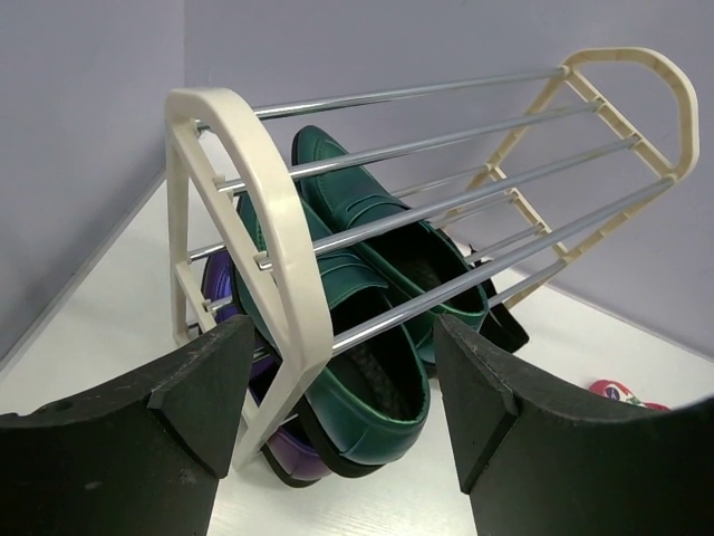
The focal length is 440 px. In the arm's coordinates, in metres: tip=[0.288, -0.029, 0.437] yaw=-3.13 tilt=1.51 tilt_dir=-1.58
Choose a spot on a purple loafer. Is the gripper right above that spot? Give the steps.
Purple loafer: at (296, 463)
Going straight down, the gripper lands at: (227, 499)
Offset right in the picture ≈ 0.055 m
Offset up in the picture ≈ 0.024 m
Picture right, in the arm's axes = (cos(yaw), sin(yaw)) = (cos(-3.13), sin(-3.13)) = (-1.000, -0.012)
Picture up, in the arm's axes = (-sin(yaw), cos(yaw)) = (0.012, -1.000)
Move = offset right × picture right + offset up × picture up = 0.055 × (-1.000, -0.012) + 0.024 × (0.012, -1.000) = (-0.055, -0.025) m
New position = tip + move = (0.288, -0.029) + (-0.055, -0.025) = (0.233, -0.054) m
Distance to move = √((-0.055)² + (-0.025)²) = 0.060 m
Lined up (within 0.02 m)? 0.060 ≥ 0.02, so no
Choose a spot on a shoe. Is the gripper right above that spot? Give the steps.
Shoe: at (413, 256)
Going straight down, the gripper lands at: (227, 499)
Offset right in the picture ≈ 0.115 m
Offset up in the picture ≈ 0.176 m
Picture right, in the arm's axes = (cos(yaw), sin(yaw)) = (cos(-3.13), sin(-3.13)) = (-1.000, -0.012)
Picture up, in the arm's axes = (-sin(yaw), cos(yaw)) = (0.012, -1.000)
Move = offset right × picture right + offset up × picture up = 0.115 × (-1.000, -0.012) + 0.176 × (0.012, -1.000) = (-0.113, -0.177) m
New position = tip + move = (0.288, -0.029) + (-0.113, -0.177) = (0.175, -0.206) m
Distance to move = √((-0.113)² + (-0.177)²) = 0.210 m
Lined up (within 0.02 m)? 0.210 ≥ 0.02, so no
